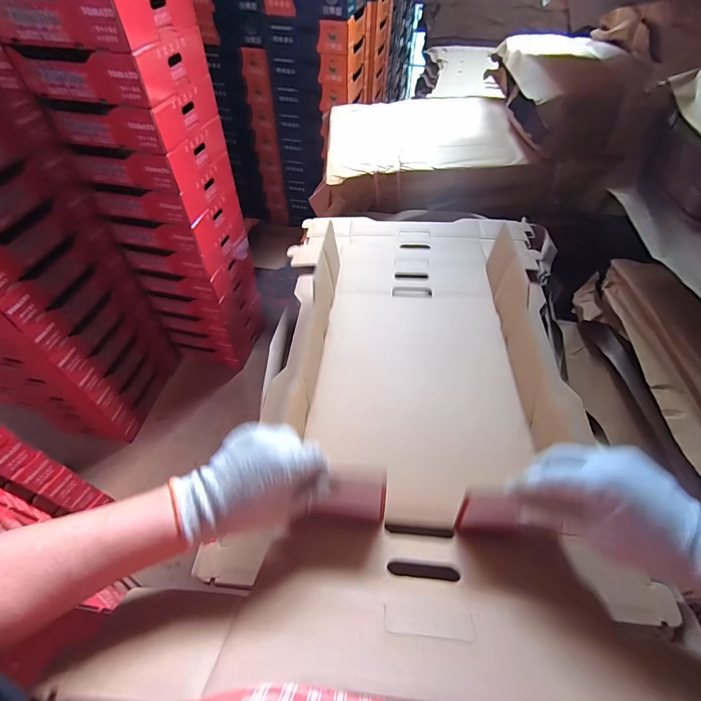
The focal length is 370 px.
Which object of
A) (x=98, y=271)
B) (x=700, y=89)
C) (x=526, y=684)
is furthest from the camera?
(x=98, y=271)

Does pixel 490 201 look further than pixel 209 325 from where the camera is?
No

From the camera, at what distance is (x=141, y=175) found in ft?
3.198

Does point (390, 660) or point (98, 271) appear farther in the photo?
point (98, 271)

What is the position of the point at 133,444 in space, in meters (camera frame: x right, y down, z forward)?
(-0.824, 0.357, 1.398)

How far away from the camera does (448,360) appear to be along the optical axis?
0.536m

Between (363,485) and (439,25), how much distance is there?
2707mm

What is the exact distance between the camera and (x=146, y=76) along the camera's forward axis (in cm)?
80.4

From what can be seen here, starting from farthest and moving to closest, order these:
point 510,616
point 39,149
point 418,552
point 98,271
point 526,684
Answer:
point 98,271 > point 39,149 > point 418,552 > point 510,616 > point 526,684

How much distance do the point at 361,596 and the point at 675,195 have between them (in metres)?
0.699

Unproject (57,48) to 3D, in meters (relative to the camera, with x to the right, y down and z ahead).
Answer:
(-0.626, -0.646, 0.788)

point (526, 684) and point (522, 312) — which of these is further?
point (522, 312)

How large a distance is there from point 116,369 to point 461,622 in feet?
4.420

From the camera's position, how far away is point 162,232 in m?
1.118

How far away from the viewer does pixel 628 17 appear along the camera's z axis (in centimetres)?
95.0

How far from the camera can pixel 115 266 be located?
116.8 cm

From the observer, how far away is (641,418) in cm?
62.3

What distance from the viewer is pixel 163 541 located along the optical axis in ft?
0.872

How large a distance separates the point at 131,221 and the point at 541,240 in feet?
3.718

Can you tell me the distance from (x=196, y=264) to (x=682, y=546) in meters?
1.245

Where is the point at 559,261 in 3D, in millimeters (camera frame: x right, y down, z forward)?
(598, -255, 1055)

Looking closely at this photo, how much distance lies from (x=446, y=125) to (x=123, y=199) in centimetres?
95.7

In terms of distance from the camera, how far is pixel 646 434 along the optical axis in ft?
1.977
